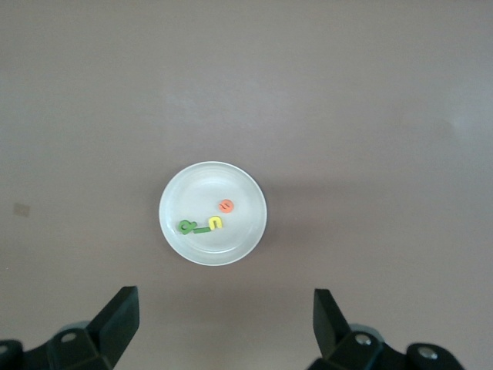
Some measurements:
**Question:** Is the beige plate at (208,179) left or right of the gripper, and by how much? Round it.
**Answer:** Left: 6 cm

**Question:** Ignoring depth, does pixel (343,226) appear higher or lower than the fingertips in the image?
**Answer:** Higher

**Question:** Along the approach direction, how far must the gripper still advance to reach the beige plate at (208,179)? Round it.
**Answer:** 41 cm

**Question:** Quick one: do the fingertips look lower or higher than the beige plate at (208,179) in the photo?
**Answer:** Lower

